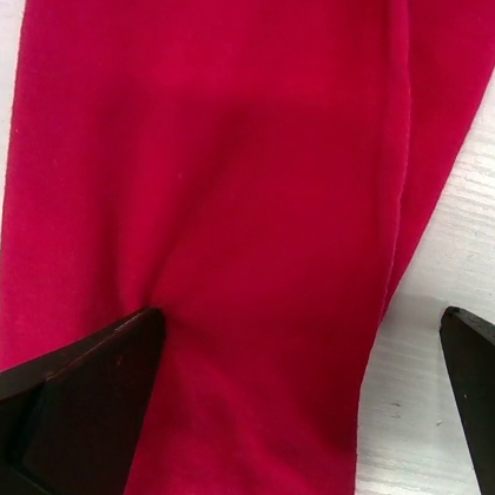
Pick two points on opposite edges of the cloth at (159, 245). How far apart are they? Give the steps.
True span ≈ 12.5 cm
Edge pixels: (3, 235), (407, 261)
Span in pixels = sqrt((407 - 3)^2 + (261 - 235)^2) = 405 px
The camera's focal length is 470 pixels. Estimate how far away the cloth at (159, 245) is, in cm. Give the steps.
Depth = focal length * true span / span in pixels = 470 * 12.5 / 405 = 14.5 cm
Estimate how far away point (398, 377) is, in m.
0.155
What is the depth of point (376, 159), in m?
0.136
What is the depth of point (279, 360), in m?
0.145
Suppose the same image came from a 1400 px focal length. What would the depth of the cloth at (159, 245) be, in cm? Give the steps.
Depth = focal length * true span / span in pixels = 1400 * 12.5 / 405 = 43.2 cm
